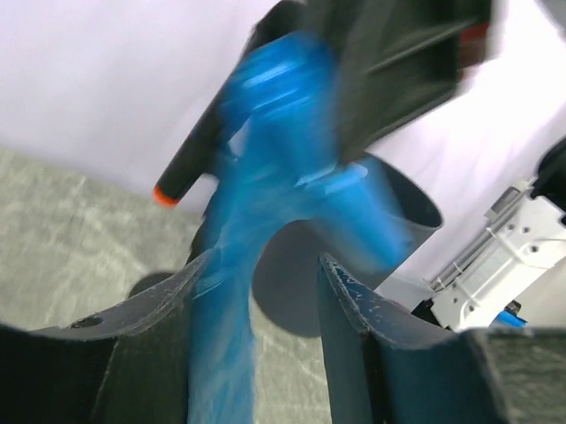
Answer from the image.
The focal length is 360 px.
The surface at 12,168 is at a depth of 51.7 cm.
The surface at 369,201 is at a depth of 13.9 cm.
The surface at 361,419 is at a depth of 7.3 cm.
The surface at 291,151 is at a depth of 10.0 cm.
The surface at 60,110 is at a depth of 54.9 cm.
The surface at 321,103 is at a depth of 10.2 cm.
